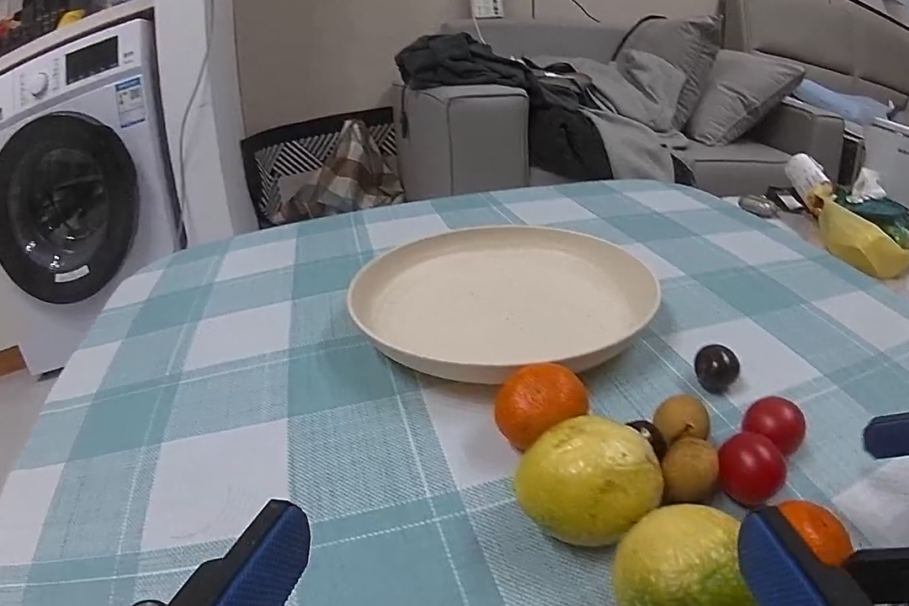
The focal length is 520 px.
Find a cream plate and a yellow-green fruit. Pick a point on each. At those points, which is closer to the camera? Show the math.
Cream plate: at (472, 305), depth ≈ 34.5 cm
Yellow-green fruit: at (588, 481), depth ≈ 16.6 cm
Compare the depths: 16.6 < 34.5
Closer to the camera: yellow-green fruit
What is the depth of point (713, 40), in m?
1.270
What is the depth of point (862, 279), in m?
0.408
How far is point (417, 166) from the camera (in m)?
1.316
